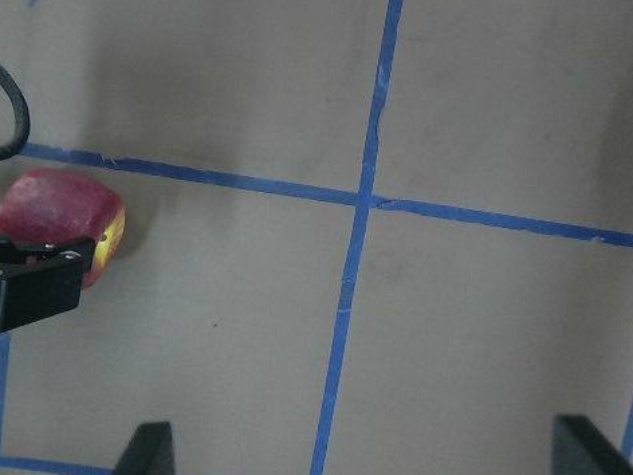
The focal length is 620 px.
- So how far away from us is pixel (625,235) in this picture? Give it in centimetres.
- About 46.8 cm.
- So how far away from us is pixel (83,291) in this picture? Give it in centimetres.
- About 46.2 cm.
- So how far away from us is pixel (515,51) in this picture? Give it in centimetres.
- About 43.9 cm.
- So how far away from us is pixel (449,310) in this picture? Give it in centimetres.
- About 47.4 cm.
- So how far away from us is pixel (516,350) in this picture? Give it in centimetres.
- About 48.2 cm.
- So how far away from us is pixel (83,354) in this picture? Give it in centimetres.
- About 47.2 cm.
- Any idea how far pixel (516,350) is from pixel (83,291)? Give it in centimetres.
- Straight line: 32.9 cm.
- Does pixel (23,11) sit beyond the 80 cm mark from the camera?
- No.
